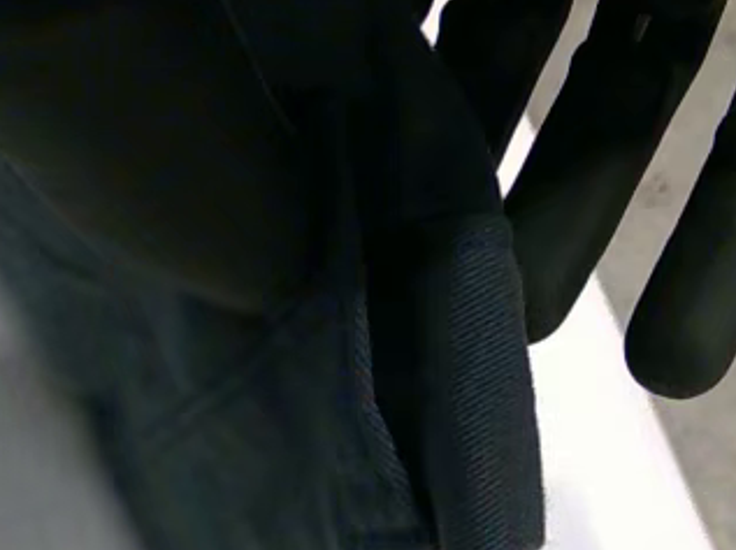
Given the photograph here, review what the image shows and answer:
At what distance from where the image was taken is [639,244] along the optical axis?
2.408 ft

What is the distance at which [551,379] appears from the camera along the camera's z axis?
2.033ft

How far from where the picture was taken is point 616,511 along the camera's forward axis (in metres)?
0.619

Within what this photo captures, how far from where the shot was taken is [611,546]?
595mm

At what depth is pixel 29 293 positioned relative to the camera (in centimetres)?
34.3

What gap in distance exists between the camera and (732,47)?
67.5 centimetres

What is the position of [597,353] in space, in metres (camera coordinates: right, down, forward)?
(0.177, 0.061, 0.697)

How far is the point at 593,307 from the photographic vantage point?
728 millimetres

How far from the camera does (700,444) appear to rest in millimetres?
726

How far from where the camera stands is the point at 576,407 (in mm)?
636
